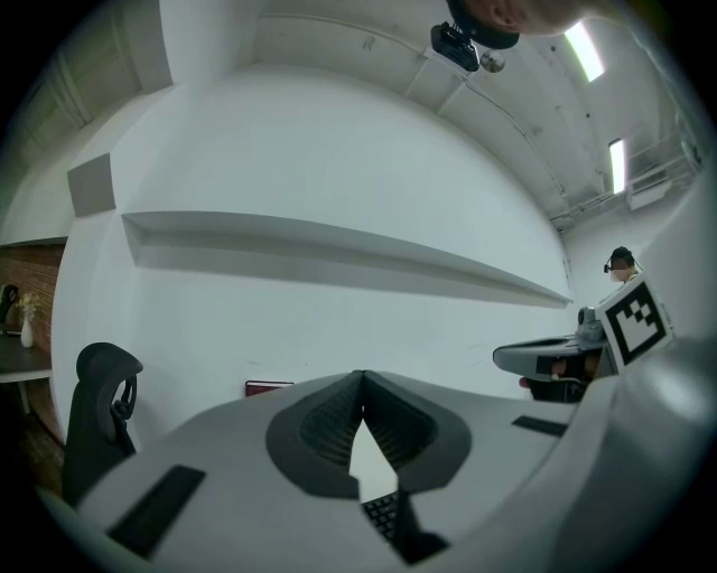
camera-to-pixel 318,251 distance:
58.8 cm.
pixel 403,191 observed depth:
56.4 cm.
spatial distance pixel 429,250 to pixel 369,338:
39.6 cm.
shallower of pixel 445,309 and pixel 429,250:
Pixel 429,250.
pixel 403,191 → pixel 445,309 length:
55.1 cm.
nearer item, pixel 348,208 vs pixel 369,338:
Pixel 348,208.
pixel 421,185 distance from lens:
60.8 cm.
